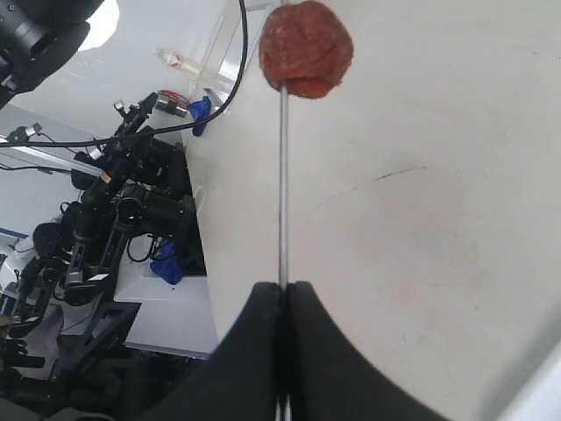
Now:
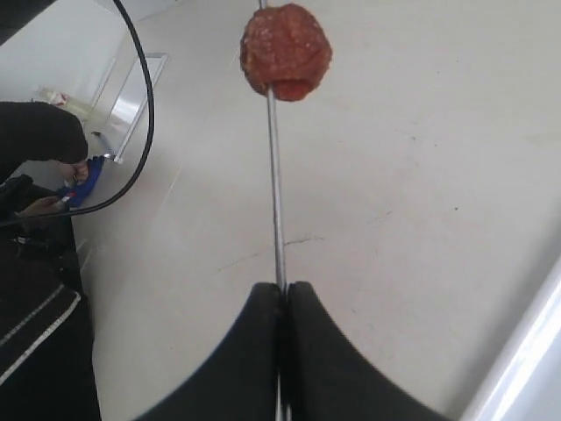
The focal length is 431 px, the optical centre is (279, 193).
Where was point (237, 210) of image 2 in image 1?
[338, 148]
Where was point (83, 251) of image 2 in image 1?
[199, 196]
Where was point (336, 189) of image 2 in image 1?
[442, 116]
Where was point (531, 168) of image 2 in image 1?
out of view
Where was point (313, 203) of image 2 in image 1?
[416, 133]
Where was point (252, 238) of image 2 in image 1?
[352, 172]
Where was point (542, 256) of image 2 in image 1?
out of view
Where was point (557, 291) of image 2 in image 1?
out of view
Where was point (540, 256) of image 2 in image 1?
out of view
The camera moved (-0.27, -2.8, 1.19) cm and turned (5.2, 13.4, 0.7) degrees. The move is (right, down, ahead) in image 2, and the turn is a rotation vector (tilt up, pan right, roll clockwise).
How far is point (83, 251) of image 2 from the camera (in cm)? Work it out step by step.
Same point in image 1: (199, 196)
Lens distortion: small
Corrected for the turn = (199, 196) rotated by (-5.2, -13.4, -0.7) degrees = (87, 239)
Shift in y = 239 - 251 = -12 px
Pixels from centre = 239 - 193 = 46 px
Depth = (focal length * move down - pixels from centre * move ahead) / shift = (431 * (-2.8) - 46 * 1.19) / (-12) = (-1206.8 - 54.74) / (-12) = -1261.54 / (-12) = 105.1 cm
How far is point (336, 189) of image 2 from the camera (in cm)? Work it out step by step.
Same point in image 1: (442, 116)
Lens distortion: small
Corrected for the turn = (442, 116) rotated by (-5.2, -13.4, -0.7) degrees = (332, 158)
Shift in y = 158 - 189 = -31 px
Pixels from centre = 158 - 193 = -35 px
Depth = (focal length * move down - pixels from centre * move ahead) / shift = (431 * (-2.8) - (-35) * 1.19) / (-31) = (-1206.8 - (-41.65)) / (-31) = -1165.15 / (-31) = 37.6 cm
